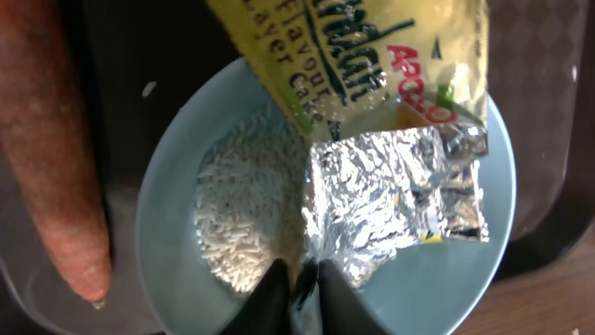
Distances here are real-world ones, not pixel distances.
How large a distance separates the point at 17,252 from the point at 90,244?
0.04m

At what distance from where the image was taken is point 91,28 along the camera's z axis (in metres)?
0.10

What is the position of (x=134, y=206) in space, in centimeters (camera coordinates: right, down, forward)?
(-6.6, 1.5, 12.0)

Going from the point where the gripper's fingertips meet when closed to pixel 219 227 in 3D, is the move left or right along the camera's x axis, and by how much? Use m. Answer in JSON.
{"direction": "left", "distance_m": 0.031}

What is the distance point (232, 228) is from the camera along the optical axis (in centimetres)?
12.1

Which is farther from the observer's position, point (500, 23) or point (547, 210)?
point (547, 210)

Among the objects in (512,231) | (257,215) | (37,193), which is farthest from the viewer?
(512,231)

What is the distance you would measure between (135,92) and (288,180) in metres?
0.07

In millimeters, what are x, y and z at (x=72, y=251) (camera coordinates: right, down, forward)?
(-79, 29, 103)

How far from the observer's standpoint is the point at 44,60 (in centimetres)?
8.4

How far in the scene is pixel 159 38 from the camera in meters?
0.11

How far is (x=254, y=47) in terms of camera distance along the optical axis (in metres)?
0.07

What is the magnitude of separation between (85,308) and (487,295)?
213mm

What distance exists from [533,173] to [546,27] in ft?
0.24

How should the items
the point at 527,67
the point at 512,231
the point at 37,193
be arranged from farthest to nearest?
the point at 512,231 > the point at 527,67 > the point at 37,193

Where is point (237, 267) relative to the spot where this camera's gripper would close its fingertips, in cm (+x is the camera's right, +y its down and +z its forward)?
(-2.4, 0.6, 2.6)

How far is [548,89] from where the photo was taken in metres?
0.15

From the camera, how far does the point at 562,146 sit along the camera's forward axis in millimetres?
162

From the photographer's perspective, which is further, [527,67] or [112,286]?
[527,67]

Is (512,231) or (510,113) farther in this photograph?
(512,231)

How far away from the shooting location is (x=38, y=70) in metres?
0.08

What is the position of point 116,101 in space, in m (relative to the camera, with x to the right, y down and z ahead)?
(-0.067, -0.024, 0.109)

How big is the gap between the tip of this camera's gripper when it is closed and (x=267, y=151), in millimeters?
51

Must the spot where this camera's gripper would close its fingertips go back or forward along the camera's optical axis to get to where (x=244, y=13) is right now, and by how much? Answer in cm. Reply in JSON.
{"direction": "back", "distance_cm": 2.8}

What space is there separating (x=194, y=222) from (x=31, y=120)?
2.34 inches

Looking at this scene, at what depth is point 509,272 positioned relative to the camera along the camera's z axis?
16.4cm
